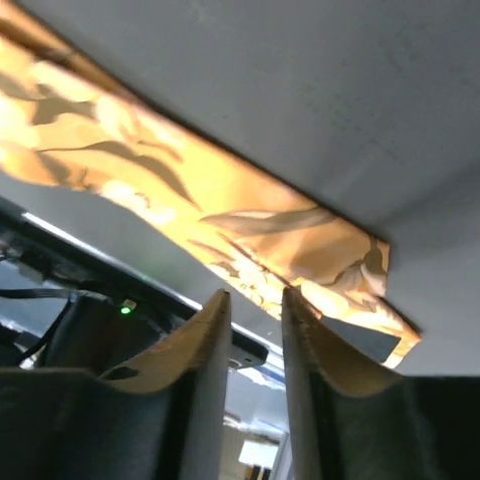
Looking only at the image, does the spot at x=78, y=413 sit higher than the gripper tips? No.
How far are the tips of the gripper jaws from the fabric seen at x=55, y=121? Roughly 8.9cm.
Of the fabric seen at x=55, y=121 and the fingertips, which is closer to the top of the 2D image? The fabric seen at x=55, y=121.
